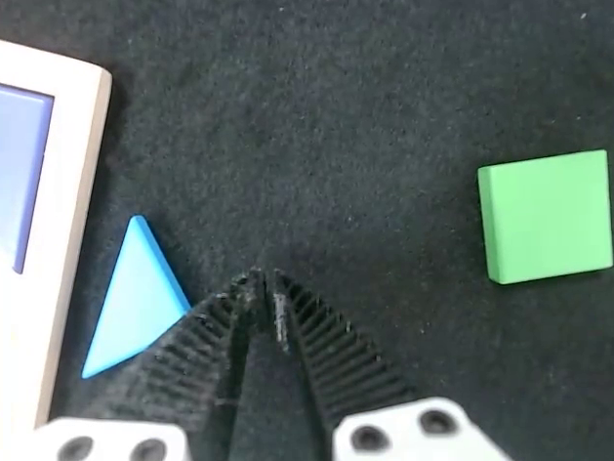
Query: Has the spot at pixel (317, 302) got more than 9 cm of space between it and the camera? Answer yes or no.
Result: Yes
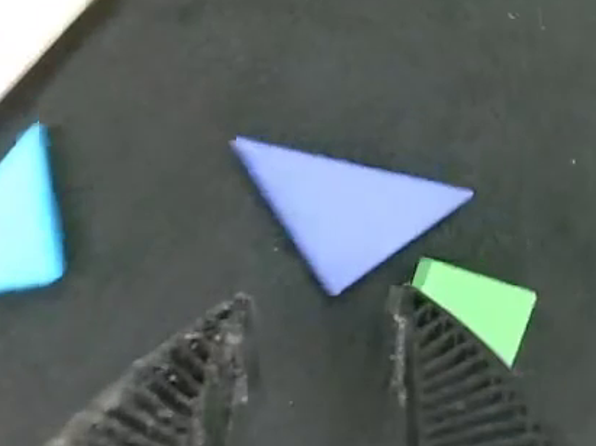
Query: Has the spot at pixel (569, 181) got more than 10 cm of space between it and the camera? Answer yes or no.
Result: Yes
